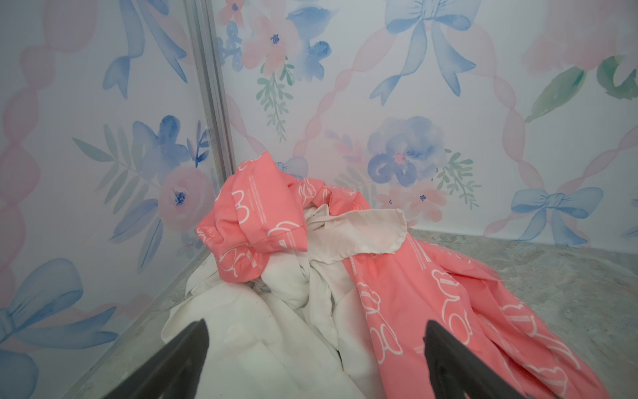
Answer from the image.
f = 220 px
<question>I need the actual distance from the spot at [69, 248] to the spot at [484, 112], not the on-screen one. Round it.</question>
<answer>About 26 in, straight-line.</answer>
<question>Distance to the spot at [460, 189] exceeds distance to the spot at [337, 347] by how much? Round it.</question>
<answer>My estimate is 10 in.</answer>
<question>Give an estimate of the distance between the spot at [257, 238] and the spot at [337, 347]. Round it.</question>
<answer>I'd say 5 in.</answer>
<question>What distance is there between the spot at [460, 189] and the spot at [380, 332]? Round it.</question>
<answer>It's about 15 in.</answer>
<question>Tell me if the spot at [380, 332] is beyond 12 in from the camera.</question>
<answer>No</answer>
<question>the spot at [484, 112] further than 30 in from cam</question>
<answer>No</answer>
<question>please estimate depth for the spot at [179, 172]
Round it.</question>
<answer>16 in, roughly.</answer>
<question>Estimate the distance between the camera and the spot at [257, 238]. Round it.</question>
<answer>9 in from the camera.</answer>
